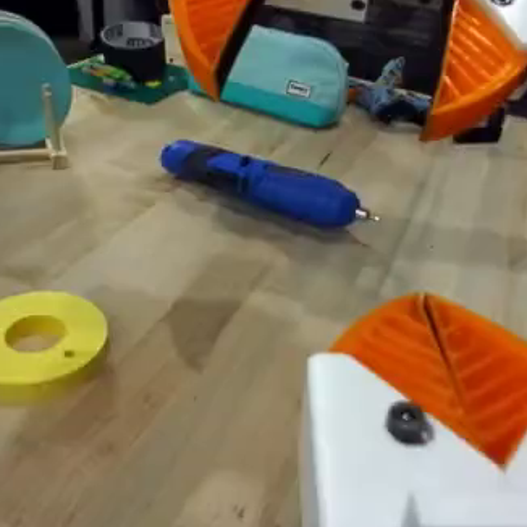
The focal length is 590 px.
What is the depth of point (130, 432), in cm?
34.3
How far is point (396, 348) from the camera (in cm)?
13.4
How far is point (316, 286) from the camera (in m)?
0.48
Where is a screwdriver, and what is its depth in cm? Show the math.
Location: (286, 189)
Endpoints: (161, 153), (375, 217)
Span in pixels = sqrt((375 - 161)**2 + (217 - 153)**2) = 223 px
Real span ~ 22.3 cm
Distance from the camera = focal length * real span / span in pixels = 590 * 22.3 / 223 = 59.0 cm
